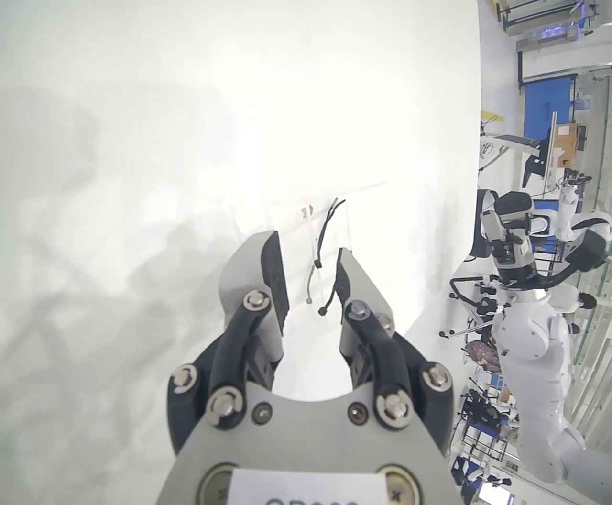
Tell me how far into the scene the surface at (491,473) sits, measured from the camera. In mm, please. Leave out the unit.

4160

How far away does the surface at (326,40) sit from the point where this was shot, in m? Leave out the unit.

0.177

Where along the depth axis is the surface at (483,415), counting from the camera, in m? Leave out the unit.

4.035

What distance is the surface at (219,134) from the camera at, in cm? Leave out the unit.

13.3

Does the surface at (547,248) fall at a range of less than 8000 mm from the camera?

Yes

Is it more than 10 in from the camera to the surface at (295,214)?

No

